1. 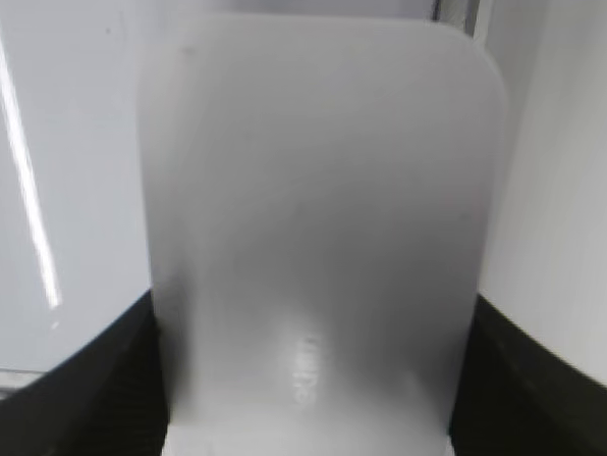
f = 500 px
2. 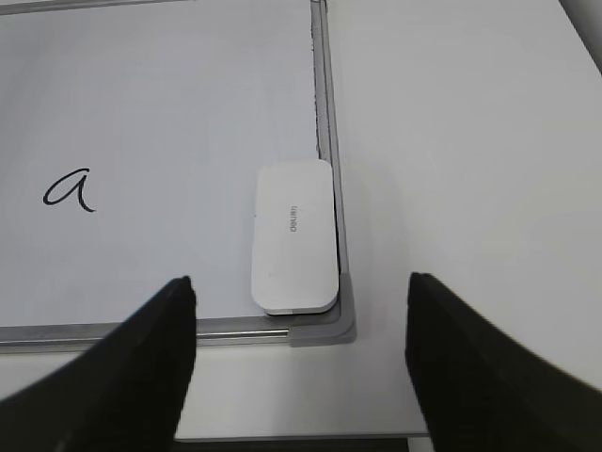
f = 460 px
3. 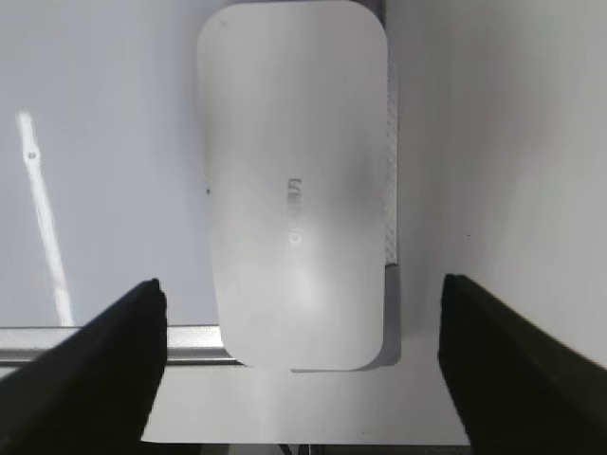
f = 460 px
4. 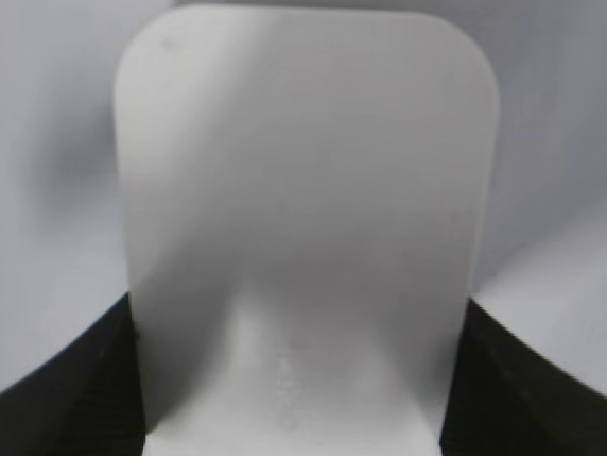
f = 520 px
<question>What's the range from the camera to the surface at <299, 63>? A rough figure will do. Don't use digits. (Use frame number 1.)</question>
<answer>nine centimetres</answer>
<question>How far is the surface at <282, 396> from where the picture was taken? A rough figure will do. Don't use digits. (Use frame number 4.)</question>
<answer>eleven centimetres</answer>
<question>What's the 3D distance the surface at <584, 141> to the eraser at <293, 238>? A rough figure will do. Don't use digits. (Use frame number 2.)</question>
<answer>twenty-nine centimetres</answer>
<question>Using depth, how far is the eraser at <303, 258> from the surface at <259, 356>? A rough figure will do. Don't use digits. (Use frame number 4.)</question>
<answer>two centimetres</answer>
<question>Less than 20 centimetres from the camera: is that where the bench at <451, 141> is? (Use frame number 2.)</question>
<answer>no</answer>
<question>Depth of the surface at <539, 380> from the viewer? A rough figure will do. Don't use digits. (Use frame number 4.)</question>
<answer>eight centimetres</answer>
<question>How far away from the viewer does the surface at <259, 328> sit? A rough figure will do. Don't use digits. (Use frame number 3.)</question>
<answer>eighteen centimetres</answer>
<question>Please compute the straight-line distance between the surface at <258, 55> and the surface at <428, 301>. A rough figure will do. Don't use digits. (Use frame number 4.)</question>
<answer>five centimetres</answer>
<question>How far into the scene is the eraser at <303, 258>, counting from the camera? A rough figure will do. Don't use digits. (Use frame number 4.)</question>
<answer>ten centimetres</answer>
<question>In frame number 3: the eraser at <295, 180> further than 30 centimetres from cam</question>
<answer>no</answer>
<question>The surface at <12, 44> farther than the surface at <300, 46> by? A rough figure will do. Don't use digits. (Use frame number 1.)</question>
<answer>nine centimetres</answer>
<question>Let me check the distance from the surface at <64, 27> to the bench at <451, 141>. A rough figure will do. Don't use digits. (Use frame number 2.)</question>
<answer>forty-nine centimetres</answer>
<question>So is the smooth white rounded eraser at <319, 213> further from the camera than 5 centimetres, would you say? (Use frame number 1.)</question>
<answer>yes</answer>
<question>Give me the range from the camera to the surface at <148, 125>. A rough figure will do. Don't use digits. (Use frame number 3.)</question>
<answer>nineteen centimetres</answer>
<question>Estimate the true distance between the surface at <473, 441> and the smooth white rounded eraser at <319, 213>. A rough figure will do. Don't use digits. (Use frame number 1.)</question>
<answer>five centimetres</answer>
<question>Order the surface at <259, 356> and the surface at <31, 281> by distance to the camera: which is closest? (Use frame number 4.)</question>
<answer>the surface at <259, 356></answer>
